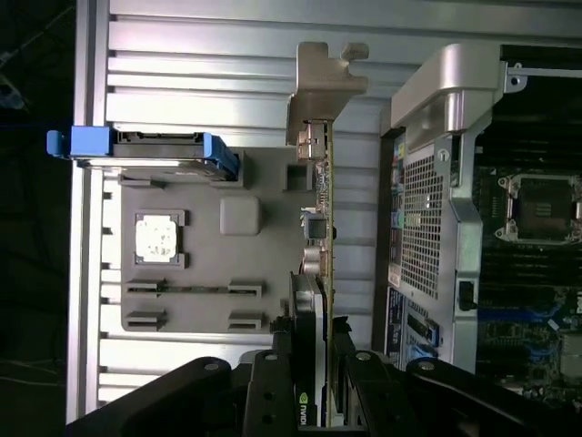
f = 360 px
Could you check which is nearer to the camera, the pale end bracket at pixel (323, 82) or the point at (143, 192)? Reply in plain English. The pale end bracket at pixel (323, 82) is the nearer one.
Could you check which is nearer to the camera, the point at (15, 229) or the point at (386, 76)? Reply in plain English. The point at (386, 76) is the nearer one.
Judging from the image, how far is the pale end bracket at pixel (323, 82) from the point at (143, 192)? Reply in plain English. approx 33.0cm
Any idea how far the point at (208, 269) is from the point at (406, 356)? Reply in plain English. I'd say 23.0cm.
